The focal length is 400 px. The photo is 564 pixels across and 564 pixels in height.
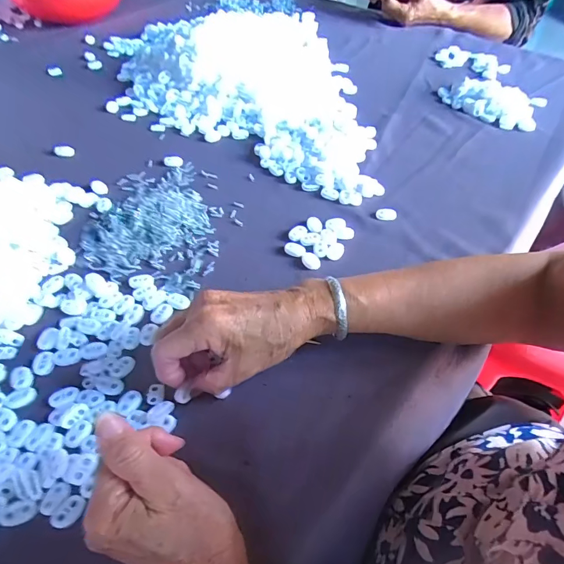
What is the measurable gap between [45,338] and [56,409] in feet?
0.258

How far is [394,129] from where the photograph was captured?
608mm

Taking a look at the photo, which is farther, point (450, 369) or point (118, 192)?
point (118, 192)

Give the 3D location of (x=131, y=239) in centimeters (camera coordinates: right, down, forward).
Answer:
(-15.9, -4.2, 47.2)

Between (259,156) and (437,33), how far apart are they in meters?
0.537

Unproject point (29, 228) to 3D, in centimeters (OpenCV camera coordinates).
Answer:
(-27.1, -5.3, 48.9)

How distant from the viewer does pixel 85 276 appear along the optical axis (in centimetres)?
44.5

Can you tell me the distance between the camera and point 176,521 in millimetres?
216

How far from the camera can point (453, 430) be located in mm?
366

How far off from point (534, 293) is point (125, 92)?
0.667 m

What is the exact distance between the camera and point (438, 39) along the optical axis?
2.632 feet

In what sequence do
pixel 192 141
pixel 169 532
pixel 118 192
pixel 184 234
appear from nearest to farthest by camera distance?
1. pixel 169 532
2. pixel 184 234
3. pixel 118 192
4. pixel 192 141

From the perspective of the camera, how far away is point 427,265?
0.346 metres

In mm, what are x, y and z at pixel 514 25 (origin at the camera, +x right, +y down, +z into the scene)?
(497, -535, 866)

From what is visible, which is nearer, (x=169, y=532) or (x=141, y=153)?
(x=169, y=532)

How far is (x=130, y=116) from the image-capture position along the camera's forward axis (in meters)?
0.670

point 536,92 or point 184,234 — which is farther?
point 536,92

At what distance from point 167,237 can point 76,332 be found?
0.137m

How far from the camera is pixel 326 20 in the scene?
2.936ft

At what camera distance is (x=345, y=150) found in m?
0.550

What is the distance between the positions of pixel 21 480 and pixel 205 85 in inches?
21.96

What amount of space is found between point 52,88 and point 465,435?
81.0 centimetres

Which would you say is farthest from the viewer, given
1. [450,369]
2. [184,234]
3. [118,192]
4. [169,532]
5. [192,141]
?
[192,141]
